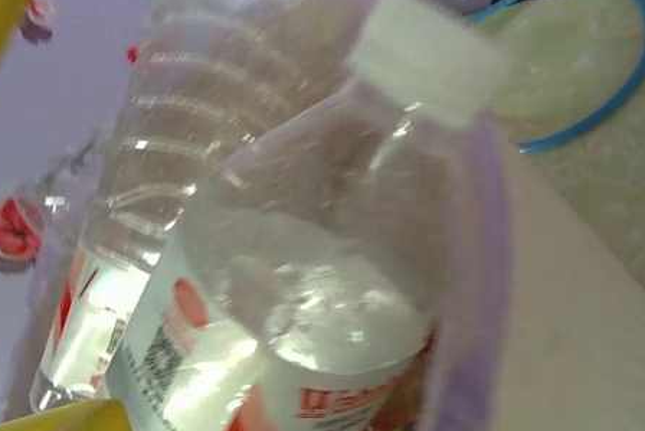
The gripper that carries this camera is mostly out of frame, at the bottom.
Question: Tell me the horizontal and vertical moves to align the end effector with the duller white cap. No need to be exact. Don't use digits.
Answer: Right: zero inches, then up: two inches.

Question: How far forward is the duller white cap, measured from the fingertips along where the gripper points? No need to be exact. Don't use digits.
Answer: Two inches.

